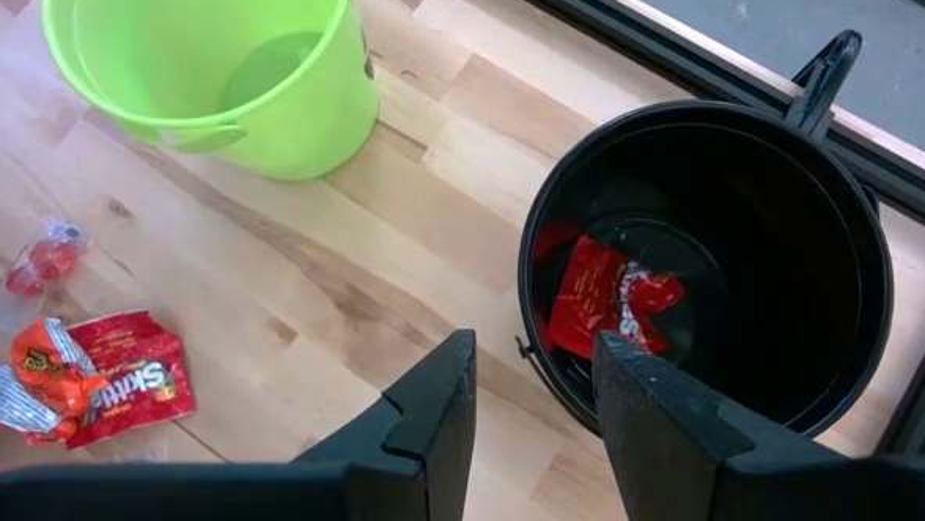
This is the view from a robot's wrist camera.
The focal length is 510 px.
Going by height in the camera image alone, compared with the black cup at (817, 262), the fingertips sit lower.
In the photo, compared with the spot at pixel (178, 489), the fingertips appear higher.
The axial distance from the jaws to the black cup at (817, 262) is 12.6 centimetres.
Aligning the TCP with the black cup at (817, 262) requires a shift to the right.
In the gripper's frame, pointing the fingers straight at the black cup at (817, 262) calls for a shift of 13.6 centimetres right and 2.2 centimetres down.
